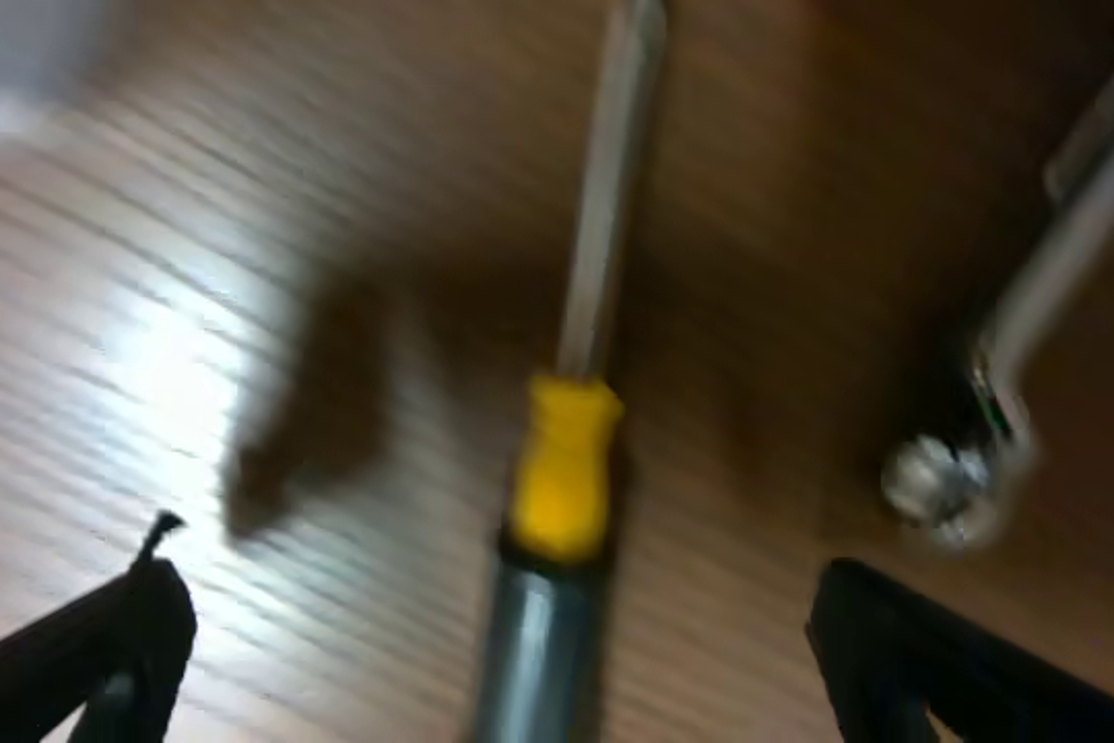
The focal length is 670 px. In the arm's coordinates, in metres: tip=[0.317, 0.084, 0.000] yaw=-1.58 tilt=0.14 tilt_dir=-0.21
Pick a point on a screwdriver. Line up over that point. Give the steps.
Screwdriver: pixel (564, 465)
Going straight down, the gripper lands at: (493, 606)
Gap right in the image ≈ 0.009 m
Gap up in the image ≈ 0.022 m
Image right, in the arm's axes = (cos(yaw), sin(yaw)) = (cos(-1.58), sin(-1.58)) = (-0.009, -1.000)
Image up, in the arm's axes = (-sin(yaw), cos(yaw)) = (1.000, -0.009)
Move = gap right × image right + gap up × image up = 0.009 × (-0.009, -1.000) + 0.022 × (1.000, -0.009) = (0.022, -0.009) m
New position = tip + move = (0.317, 0.084) + (0.022, -0.009) = (0.339, 0.075) m
Distance to move = √(0.022² + (-0.009)²) = 0.024 m
Lined up before moving (within 0.02 m)? 0.024 ≥ 0.02, so no
